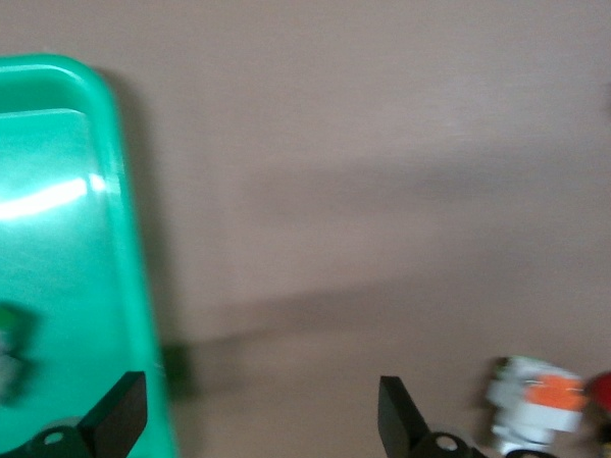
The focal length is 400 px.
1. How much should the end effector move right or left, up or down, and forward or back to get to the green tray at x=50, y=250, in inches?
left 4.9, up 2.2, forward 2.5
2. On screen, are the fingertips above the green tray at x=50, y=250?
no
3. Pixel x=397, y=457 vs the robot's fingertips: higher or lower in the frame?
lower
